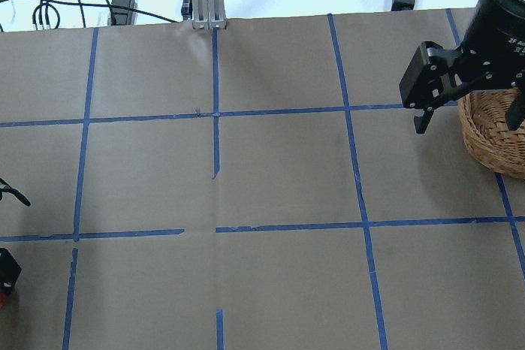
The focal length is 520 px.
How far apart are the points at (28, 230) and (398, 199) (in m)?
0.634
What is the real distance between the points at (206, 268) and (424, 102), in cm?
45.0
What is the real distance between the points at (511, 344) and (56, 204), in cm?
75.9
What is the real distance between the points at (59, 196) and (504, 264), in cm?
74.9
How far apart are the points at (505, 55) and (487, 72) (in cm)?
3.7
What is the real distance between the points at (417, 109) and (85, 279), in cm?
56.9
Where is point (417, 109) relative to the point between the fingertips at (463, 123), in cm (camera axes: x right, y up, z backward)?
-5.8, 0.8, 2.5
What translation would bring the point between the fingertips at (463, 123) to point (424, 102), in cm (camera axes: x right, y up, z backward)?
-5.8, 1.1, 4.3
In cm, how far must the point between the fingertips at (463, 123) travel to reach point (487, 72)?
9.5
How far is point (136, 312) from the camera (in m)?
0.831
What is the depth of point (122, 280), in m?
0.861
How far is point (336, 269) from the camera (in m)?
0.844
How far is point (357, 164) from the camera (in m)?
0.921
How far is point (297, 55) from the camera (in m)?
1.030
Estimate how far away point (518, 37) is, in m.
0.400
